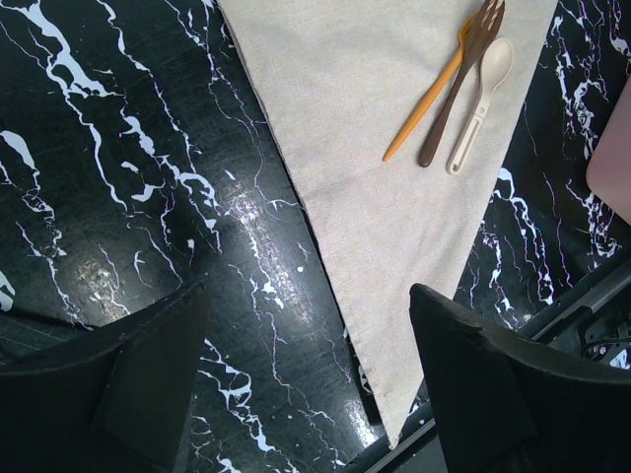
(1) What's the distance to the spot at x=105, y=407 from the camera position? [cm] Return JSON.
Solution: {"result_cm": 7.4}
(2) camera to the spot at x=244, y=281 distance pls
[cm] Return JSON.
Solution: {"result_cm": 30.7}
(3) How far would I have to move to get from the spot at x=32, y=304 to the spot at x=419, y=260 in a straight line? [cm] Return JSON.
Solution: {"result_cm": 30.8}
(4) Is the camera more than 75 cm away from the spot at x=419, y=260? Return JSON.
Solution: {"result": false}
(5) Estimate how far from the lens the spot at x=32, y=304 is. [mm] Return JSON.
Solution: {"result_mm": 254}
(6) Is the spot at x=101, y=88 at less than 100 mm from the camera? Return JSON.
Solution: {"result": false}
